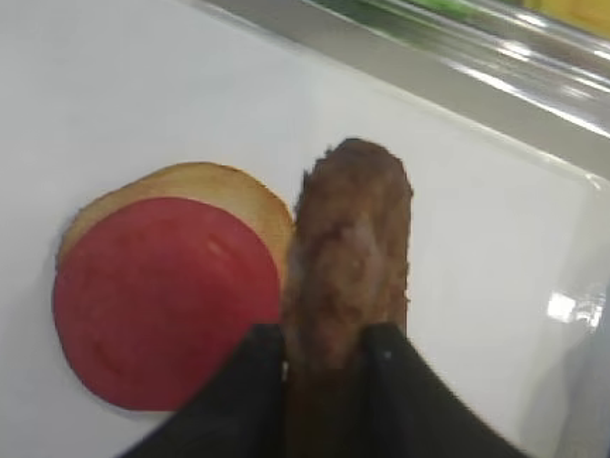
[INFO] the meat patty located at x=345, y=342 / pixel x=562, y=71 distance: 21.7 centimetres
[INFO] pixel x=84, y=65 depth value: 29.9 centimetres
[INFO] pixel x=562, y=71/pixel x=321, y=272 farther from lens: pixel x=562, y=71
